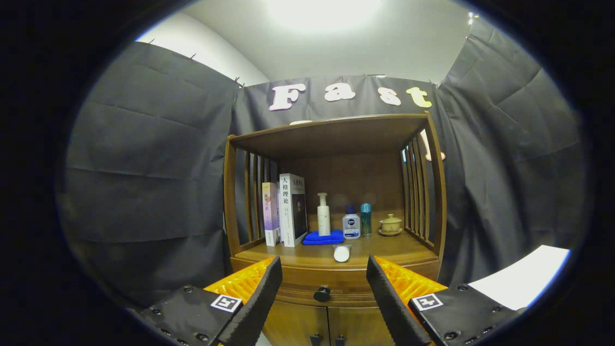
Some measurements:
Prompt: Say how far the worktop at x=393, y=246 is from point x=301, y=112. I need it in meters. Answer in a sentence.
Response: The distance from the worktop at x=393, y=246 to point x=301, y=112 is 1.255 m.

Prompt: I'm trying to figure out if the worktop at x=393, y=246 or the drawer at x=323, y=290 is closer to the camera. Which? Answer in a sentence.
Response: The worktop at x=393, y=246 and the drawer at x=323, y=290 differ in depth, and the closer of them is the drawer.

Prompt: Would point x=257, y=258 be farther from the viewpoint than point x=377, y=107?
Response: No.

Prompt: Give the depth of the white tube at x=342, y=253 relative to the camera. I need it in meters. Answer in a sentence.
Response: Looking through the camera, the white tube at x=342, y=253 is about 0.359 m away.

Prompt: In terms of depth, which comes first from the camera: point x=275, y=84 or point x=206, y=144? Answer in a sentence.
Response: Weighing point x=275, y=84 against point x=206, y=144 for camera distance, the nearer is point x=206, y=144.

